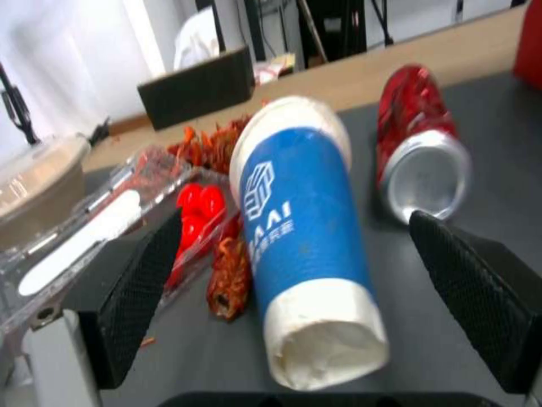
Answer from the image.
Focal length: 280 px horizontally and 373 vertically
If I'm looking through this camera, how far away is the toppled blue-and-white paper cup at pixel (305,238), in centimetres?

~13.3 cm

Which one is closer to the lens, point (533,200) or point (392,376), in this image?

Point (392,376)

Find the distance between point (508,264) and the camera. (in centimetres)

~8.1 cm

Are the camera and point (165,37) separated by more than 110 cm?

No

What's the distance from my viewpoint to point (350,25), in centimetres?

~201.7 cm

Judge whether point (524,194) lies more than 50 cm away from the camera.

No

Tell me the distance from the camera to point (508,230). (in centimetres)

~18.0 cm

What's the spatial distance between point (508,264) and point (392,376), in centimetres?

~8.2 cm

